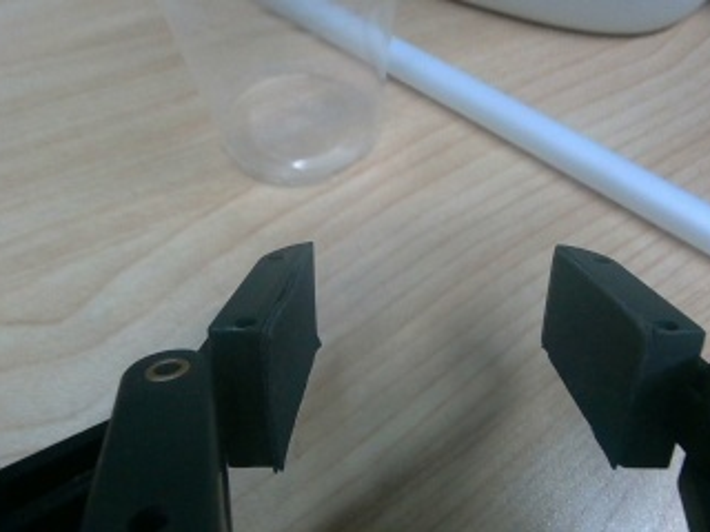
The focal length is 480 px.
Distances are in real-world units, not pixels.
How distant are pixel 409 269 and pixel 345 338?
2.5 cm

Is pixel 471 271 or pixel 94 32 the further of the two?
pixel 94 32

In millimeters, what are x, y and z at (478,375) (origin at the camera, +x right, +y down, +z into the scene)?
(30, 26, 114)

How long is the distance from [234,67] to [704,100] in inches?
6.24

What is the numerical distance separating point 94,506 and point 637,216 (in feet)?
0.474

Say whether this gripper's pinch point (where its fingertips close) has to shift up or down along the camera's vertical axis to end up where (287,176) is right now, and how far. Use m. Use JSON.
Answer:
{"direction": "up", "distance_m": 0.033}

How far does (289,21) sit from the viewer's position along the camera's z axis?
93 mm

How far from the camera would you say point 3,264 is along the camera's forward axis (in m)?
0.130

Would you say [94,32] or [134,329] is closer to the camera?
[134,329]

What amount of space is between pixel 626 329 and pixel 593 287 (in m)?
0.011

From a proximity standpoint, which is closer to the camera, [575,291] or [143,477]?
[143,477]

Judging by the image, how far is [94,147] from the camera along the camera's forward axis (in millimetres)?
150

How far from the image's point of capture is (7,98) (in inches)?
6.29

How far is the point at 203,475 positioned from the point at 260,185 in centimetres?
10.3

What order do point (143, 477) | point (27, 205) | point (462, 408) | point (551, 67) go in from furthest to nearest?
point (551, 67)
point (27, 205)
point (462, 408)
point (143, 477)

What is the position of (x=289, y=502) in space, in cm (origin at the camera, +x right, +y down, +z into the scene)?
(-1.3, 4.9, 10.1)

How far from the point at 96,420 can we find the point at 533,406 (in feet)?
0.325

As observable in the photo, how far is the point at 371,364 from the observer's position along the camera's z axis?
0.115m

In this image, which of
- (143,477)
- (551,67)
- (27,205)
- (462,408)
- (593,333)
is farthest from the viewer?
(551,67)

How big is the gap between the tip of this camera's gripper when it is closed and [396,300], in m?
0.013

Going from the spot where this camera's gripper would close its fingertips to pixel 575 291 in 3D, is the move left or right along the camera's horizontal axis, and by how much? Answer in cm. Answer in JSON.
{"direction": "right", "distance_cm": 2.2}

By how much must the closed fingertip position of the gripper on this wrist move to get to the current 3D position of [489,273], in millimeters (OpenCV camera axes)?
(18, -6, 14)

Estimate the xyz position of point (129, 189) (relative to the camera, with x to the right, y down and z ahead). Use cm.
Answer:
(-6.4, -2.2, 14.2)

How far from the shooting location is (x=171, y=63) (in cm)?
16.8

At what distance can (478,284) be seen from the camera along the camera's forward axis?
0.411 ft

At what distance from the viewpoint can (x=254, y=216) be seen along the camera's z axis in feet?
0.449

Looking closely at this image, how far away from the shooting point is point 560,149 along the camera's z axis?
0.138m
